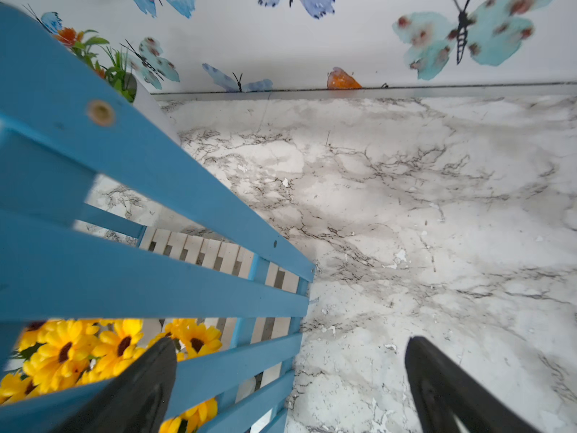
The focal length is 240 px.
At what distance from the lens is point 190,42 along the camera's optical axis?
0.410 metres

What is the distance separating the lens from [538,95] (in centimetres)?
29.2

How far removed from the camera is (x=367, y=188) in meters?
0.319

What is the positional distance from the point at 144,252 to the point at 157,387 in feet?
0.148

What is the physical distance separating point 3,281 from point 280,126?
383 mm

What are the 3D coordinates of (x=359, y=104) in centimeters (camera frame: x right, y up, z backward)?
(10.6, 15.8, -36.5)

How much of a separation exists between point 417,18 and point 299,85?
19.1 cm

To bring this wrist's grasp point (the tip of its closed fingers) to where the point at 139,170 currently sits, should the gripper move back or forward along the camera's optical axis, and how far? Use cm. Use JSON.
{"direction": "back", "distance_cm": 1.9}

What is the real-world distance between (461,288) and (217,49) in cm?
47.5

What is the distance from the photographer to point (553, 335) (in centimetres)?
22.2

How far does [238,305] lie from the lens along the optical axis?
0.143 metres

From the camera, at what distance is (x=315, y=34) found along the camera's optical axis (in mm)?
339

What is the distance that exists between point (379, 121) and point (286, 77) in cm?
18.0

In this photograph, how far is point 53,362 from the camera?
158 millimetres

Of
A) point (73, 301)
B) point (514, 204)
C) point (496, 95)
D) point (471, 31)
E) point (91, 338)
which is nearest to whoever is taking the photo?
point (73, 301)

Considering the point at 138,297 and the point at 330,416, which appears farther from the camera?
the point at 330,416

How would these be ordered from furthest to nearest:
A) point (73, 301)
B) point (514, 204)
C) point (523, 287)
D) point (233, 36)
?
point (233, 36) > point (514, 204) > point (523, 287) > point (73, 301)

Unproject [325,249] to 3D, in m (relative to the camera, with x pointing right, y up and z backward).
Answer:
(0.047, -0.039, -0.309)

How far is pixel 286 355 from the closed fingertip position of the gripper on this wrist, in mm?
163

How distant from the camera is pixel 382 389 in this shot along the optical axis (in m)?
0.246

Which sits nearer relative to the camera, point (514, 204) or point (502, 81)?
point (514, 204)

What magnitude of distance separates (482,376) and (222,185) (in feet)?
0.926

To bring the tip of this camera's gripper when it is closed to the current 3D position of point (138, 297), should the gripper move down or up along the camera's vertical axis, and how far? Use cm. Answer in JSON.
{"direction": "up", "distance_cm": 2.5}

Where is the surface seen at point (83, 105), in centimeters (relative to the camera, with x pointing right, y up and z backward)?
(-5.1, 2.6, -5.9)

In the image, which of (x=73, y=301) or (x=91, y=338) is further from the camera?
(x=91, y=338)

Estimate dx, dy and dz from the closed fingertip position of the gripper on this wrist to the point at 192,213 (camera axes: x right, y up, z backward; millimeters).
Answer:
(-40, 51, -6)

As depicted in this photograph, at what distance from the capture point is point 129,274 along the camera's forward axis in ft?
0.249
